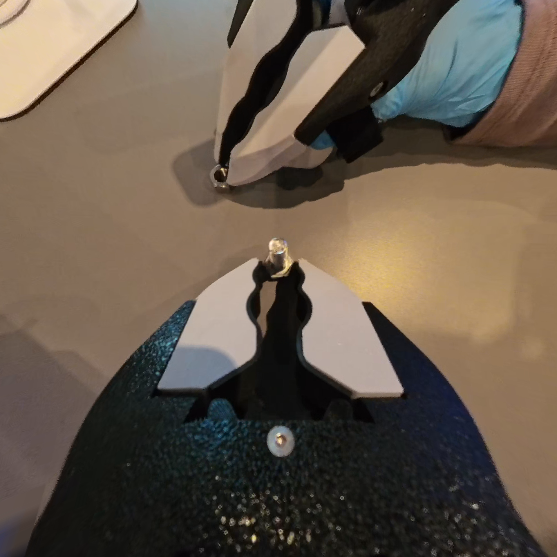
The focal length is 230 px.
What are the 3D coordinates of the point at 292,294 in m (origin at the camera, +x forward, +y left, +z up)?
(0.146, -0.009, -0.010)

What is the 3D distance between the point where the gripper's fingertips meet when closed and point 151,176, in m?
0.111

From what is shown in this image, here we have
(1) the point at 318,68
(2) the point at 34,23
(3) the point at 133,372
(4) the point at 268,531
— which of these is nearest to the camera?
(4) the point at 268,531

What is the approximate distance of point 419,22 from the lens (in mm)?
82

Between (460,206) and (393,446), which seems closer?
(393,446)

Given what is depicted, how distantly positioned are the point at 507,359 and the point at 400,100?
0.161 meters

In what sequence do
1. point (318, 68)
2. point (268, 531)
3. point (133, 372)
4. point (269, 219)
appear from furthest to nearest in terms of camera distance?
point (269, 219) > point (318, 68) > point (133, 372) > point (268, 531)

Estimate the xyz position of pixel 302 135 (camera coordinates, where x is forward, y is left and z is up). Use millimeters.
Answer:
(111, -11, 68)

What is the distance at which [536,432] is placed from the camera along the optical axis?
5.02 inches

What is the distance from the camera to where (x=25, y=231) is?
15.6 centimetres

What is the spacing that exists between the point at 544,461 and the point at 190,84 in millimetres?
331

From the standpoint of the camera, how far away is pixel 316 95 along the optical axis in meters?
0.103

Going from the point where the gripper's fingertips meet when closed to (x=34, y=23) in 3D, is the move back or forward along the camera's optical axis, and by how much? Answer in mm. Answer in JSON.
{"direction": "forward", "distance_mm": 49}

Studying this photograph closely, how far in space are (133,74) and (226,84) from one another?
11.6cm

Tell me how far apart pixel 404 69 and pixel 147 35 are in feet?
0.727

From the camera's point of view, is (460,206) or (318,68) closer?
(318,68)

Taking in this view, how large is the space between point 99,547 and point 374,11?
0.542 ft

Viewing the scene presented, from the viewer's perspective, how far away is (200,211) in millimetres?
159

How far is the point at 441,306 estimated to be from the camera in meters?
0.144

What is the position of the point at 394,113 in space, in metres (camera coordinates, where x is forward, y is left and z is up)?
(0.139, -0.069, 0.098)

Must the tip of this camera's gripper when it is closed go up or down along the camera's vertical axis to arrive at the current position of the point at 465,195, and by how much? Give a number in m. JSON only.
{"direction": "up", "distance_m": 0.048}

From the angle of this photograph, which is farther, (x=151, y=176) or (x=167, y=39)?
(x=167, y=39)

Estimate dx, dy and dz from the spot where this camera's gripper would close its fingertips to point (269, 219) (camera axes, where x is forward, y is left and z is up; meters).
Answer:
(0.014, 0.006, 0.031)

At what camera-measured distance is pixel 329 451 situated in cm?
4.8

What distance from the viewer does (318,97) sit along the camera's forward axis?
10.3cm

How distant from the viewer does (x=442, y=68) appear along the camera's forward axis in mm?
123

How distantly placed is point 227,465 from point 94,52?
298 millimetres
